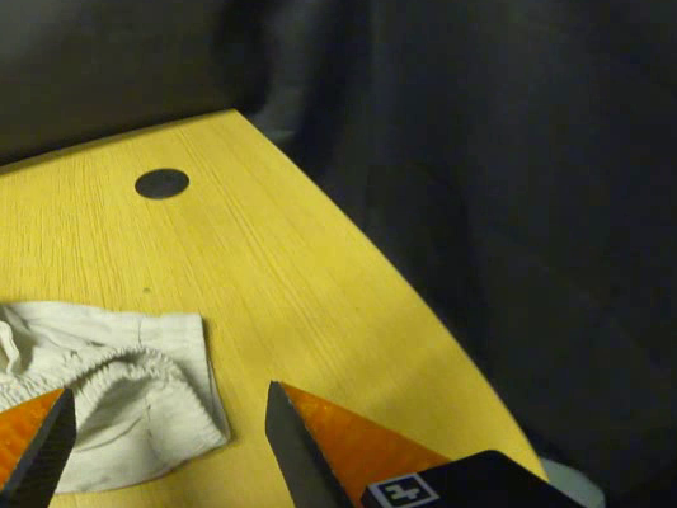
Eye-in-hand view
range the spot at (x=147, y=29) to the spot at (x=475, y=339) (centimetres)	74.4
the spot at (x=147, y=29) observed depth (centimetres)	34.7
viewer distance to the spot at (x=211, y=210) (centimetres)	35.8
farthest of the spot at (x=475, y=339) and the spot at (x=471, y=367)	spot at (x=475, y=339)
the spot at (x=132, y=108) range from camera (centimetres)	40.9
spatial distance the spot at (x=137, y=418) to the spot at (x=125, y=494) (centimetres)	5.8
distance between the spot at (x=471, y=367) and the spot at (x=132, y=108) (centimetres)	46.1
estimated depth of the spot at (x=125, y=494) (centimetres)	16.9
